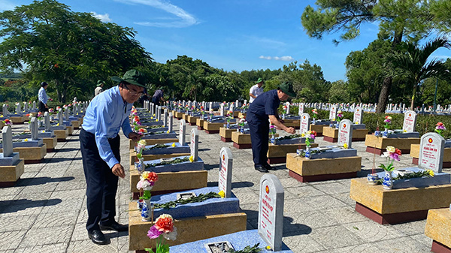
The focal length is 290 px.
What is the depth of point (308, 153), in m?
5.848
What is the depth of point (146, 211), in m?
3.168
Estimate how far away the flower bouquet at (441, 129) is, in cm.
742.8
